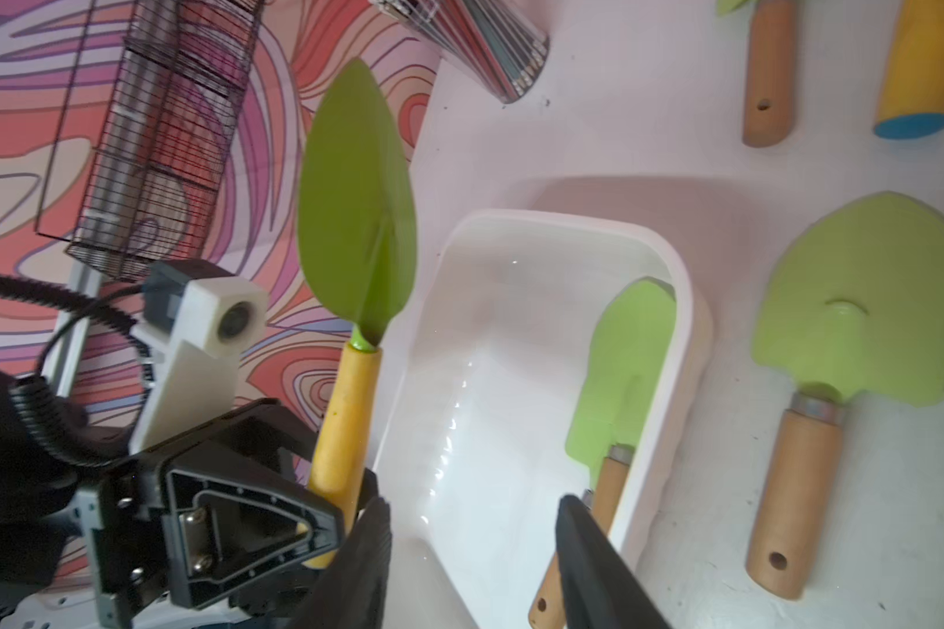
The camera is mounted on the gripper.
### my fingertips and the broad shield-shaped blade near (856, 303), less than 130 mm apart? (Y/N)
N

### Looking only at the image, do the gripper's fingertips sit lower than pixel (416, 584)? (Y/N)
N

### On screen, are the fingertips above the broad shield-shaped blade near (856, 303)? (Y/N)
N

